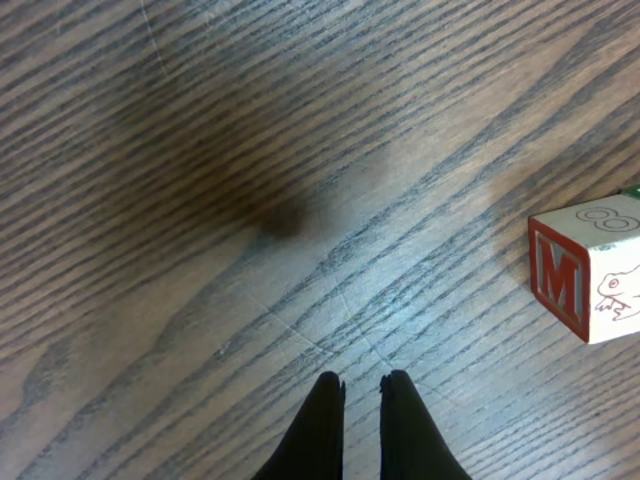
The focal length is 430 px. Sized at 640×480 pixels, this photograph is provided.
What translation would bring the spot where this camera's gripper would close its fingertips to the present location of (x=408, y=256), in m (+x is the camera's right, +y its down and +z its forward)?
(0.020, -0.029, 0.036)

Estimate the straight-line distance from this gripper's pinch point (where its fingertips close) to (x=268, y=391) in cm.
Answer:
5.8

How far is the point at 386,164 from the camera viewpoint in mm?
120

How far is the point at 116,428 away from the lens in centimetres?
14.5

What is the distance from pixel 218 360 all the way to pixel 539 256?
10.5 centimetres

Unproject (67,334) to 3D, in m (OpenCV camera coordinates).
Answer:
(-0.073, 0.027, 0.132)

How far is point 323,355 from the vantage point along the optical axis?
142mm

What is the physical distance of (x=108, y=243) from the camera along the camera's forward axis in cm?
12.3

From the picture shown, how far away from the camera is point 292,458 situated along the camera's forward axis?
0.061m

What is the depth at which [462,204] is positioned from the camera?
12.6 cm

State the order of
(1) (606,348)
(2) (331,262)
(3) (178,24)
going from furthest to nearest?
(1) (606,348) → (2) (331,262) → (3) (178,24)

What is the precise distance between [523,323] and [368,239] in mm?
65

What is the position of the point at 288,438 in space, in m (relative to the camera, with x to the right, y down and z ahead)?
(-0.005, 0.030, 0.067)

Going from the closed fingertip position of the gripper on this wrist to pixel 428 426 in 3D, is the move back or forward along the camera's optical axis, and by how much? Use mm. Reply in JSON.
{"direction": "back", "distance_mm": 27}

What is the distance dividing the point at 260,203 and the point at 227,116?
0.024 meters

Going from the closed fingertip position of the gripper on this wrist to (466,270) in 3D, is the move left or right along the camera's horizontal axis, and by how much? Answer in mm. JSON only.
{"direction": "right", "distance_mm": 39}

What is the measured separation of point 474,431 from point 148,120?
152mm

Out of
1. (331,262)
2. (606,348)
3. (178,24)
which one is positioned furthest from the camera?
(606,348)

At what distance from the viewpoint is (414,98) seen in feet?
0.375

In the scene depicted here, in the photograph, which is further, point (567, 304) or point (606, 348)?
point (606, 348)

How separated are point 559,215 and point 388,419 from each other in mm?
88

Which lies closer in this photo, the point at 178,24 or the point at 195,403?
the point at 178,24

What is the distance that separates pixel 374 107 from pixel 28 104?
84mm

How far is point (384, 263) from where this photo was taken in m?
0.131

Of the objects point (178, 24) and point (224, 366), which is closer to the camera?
point (178, 24)

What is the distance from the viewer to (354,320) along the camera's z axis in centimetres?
13.8

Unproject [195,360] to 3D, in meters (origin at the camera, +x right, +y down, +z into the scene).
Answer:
(-0.039, 0.038, 0.138)
